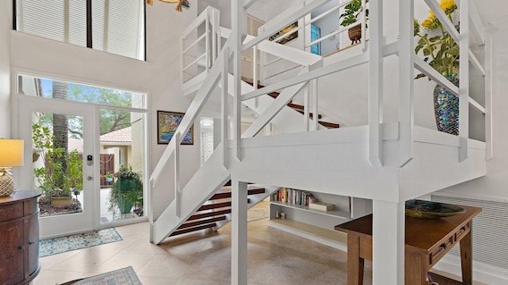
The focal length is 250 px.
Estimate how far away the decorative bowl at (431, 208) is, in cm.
164.6
